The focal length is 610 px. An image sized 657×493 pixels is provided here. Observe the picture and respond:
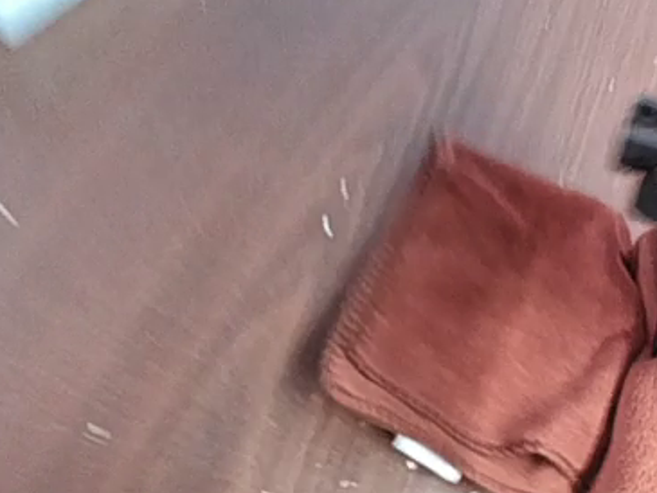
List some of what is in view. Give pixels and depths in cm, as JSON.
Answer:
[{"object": "rust towel", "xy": [506, 335], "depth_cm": 25.4}]

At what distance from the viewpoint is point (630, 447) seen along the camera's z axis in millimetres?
204

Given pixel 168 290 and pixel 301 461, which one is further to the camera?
pixel 168 290

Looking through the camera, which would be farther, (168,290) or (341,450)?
(168,290)

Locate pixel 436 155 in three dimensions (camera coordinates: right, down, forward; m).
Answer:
(0.055, -0.048, 0.308)

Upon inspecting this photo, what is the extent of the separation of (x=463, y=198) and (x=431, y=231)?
0.03 meters

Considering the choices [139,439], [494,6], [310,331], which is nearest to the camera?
[139,439]

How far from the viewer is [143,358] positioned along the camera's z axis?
0.802 feet

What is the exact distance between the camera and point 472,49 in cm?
35.4

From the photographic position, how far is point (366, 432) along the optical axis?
237mm

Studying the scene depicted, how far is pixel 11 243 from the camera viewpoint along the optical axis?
0.867 feet

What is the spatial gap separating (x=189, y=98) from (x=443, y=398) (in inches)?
7.90

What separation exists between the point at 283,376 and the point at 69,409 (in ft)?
0.30

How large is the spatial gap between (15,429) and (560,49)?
1.233 feet

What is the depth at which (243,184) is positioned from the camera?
0.29m

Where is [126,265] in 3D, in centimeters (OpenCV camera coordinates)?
(-9.1, 0.7, 26.4)

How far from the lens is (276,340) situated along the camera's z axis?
0.25 metres

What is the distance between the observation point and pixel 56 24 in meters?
0.33
